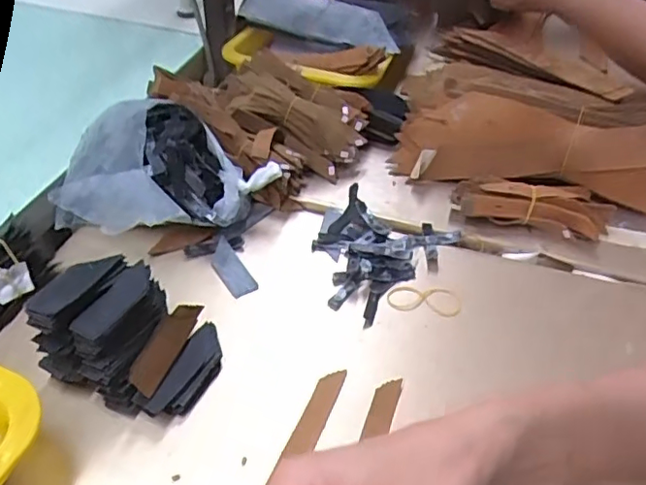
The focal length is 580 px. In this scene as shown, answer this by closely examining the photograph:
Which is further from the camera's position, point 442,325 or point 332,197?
point 332,197

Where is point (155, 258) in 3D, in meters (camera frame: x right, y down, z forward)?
(-0.142, 0.014, 0.493)

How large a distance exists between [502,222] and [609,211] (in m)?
0.100

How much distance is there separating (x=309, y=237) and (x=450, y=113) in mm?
188

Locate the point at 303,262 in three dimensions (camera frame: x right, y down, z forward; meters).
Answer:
(-0.017, 0.017, 0.503)

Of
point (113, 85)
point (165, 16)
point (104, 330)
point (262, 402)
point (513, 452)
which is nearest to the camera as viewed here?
point (513, 452)

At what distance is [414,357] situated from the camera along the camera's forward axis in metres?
0.428

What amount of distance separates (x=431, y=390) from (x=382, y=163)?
0.858 feet

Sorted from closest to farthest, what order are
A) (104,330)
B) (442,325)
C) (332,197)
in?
(104,330) → (442,325) → (332,197)

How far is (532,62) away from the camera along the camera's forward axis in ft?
2.370

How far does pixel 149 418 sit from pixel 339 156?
0.308 m

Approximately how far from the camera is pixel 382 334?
0.441 metres

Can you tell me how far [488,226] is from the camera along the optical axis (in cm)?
52.9

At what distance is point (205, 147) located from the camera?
529 mm

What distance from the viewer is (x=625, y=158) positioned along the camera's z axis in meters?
0.523

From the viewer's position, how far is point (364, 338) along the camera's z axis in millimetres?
441

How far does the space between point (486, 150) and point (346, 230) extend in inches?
6.25

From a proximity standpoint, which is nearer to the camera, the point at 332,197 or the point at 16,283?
the point at 16,283

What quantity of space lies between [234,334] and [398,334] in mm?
124

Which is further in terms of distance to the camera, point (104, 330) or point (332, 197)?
point (332, 197)

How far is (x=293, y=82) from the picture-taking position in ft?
1.940

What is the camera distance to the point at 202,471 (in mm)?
359

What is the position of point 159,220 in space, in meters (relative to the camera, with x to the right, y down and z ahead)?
(-0.138, -0.018, 0.491)
